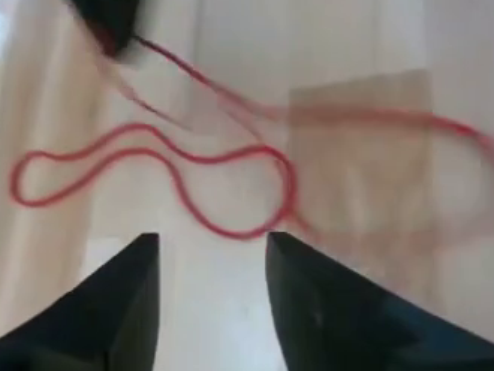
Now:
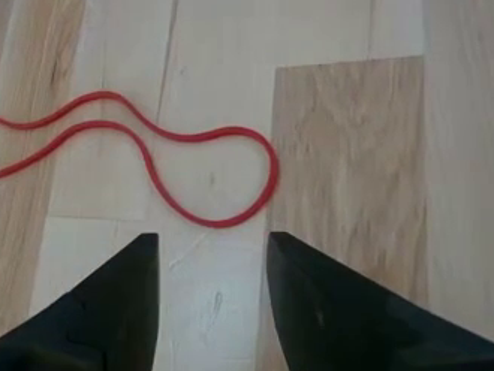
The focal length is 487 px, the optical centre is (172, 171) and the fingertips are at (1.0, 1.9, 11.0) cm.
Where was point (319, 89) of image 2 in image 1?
[331, 105]
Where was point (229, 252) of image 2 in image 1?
[253, 261]
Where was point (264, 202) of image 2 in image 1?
[283, 213]
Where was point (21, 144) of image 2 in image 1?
[63, 173]
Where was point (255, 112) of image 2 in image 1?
[272, 131]
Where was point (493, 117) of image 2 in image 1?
out of view
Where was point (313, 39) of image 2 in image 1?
[323, 60]
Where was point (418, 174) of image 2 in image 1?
[426, 179]
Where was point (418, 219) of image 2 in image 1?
[428, 222]
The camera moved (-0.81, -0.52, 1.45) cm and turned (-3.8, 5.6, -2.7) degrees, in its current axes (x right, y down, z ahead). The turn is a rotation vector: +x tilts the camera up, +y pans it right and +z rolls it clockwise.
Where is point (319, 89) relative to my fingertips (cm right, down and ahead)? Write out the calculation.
In image 1: (331, 105)
Lens distortion: small
Without the rotation = (331, 105) rotated by (3.8, -5.6, 2.7) degrees = (285, 80)
Shift in x = 285 − 319 = -34 px
Pixels from centre = 285 − 172 = 113 px
Depth = (focal length × move right − pixels from centre × move ahead) ÷ shift = (487 × (-0.81) − 113 × 1.45) ÷ (-34) = (-394.47 − 163.85) ÷ (-34) = -558.32 ÷ (-34) = 16.4 cm
Right of the camera = (x − centre x) × depth ÷ focal length = (319 − 172) × 16.4 ÷ 487 = 5.0 cm
Down from the camera = (y − centre y) × depth ÷ focal length = (89 − 171) × 16.4 ÷ 487 = -2.8 cm
Offset = (right, down, depth) − fingertips = (5.0, -2.8, 16.4) − (1.0, 1.9, 11.0) = (4.0, -4.7, 5.4) cm
Would the fingertips close on that exact spot? no
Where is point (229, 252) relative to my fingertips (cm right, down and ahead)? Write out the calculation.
In image 1: (253, 261)
Lens distortion: small
Without the rotation = (253, 261) rotated by (3.8, -5.6, 2.7) degrees = (201, 230)
Shift in x = 201 − 229 = -28 px
Pixels from centre = 201 − 172 = 29 px
Depth = (focal length × move right − pixels from centre × move ahead) ÷ shift = (487 × (-0.81) − 29 × 1.45) ÷ (-28) = (-394.47 − 42.05) ÷ (-28) = -436.52 ÷ (-28) = 15.6 cm
Right of the camera = (x − centre x) × depth ÷ focal length = (229 − 172) × 15.6 ÷ 487 = 1.8 cm
Down from the camera = (y − centre y) × depth ÷ focal length = (252 − 171) × 15.6 ÷ 487 = 2.6 cm
Offset = (right, down, depth) − fingertips = (1.8, 2.6, 15.6) − (1.0, 1.9, 11.0) = (0.8, 0.7, 4.6) cm
Would the fingertips close on that exact spot? no
